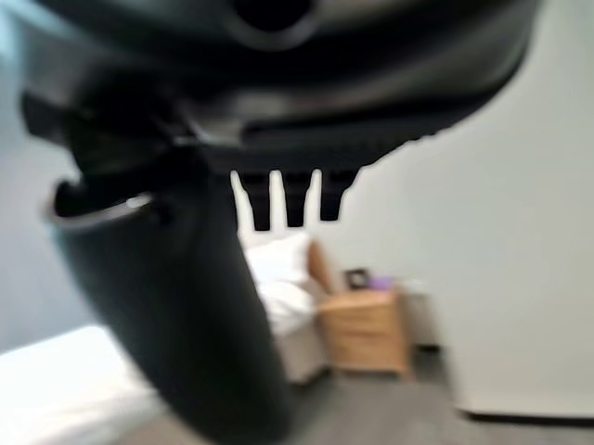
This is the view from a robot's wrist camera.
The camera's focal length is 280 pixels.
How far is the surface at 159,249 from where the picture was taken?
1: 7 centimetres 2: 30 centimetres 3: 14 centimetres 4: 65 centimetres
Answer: 1
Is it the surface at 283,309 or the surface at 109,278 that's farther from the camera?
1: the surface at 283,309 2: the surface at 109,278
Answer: 1
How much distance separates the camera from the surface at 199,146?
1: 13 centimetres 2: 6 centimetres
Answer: 2
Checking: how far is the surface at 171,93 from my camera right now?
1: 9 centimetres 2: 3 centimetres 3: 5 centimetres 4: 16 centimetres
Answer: 3
